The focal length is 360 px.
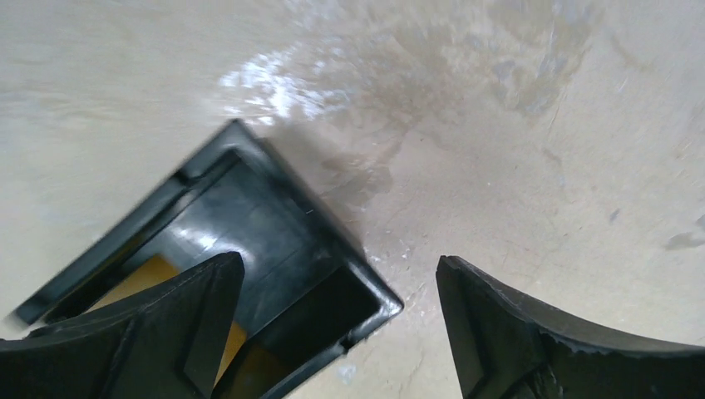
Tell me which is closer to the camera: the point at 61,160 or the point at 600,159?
the point at 61,160

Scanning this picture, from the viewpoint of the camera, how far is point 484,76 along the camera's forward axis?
232 mm

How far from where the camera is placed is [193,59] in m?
0.215

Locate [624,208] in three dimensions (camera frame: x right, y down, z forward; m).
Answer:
(0.198, 0.004, 0.263)

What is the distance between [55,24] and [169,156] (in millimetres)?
94

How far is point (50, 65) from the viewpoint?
20.9 cm

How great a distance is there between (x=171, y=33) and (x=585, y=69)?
26.5 centimetres

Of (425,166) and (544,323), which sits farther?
(425,166)

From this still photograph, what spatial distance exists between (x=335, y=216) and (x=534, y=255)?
0.152m

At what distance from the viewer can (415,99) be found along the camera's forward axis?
23.2 cm

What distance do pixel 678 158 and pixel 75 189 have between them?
16.42 inches

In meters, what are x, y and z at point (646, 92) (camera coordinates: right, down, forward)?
(0.199, -0.076, 0.243)

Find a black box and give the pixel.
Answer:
(274, 224)

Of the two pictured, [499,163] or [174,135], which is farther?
[499,163]

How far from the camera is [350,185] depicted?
24.2cm

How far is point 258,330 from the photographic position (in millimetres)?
255

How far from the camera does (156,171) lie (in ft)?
0.750

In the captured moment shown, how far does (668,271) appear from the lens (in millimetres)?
279
